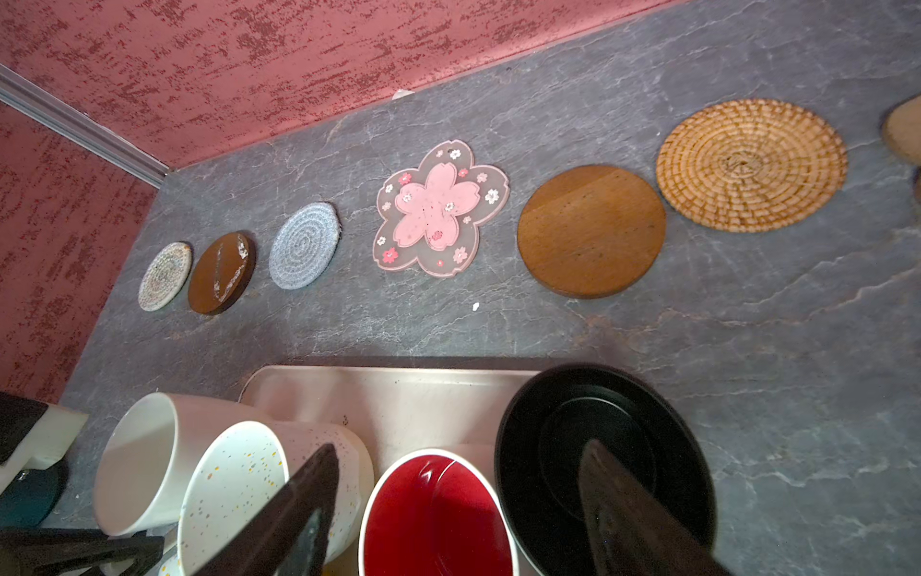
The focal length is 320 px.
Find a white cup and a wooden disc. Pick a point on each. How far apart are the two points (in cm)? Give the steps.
White cup: at (161, 438), depth ≈ 24.5 cm
Wooden disc: at (593, 219), depth ≈ 25.9 cm
Gap in the image plane ≈ 37.0 cm
Depth gap = 25.9 - 24.5 = 1.4 cm
Straight-line distance = sqrt(gap in the image plane^2 + depth gap^2) = sqrt(37.0^2 + 1.4^2) = 37.0 cm
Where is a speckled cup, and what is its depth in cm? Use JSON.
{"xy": [254, 457], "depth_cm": 23.7}
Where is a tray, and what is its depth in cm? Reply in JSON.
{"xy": [407, 409], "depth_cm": 27.0}
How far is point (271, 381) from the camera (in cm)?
33.4
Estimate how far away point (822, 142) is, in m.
0.221
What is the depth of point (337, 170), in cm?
42.7
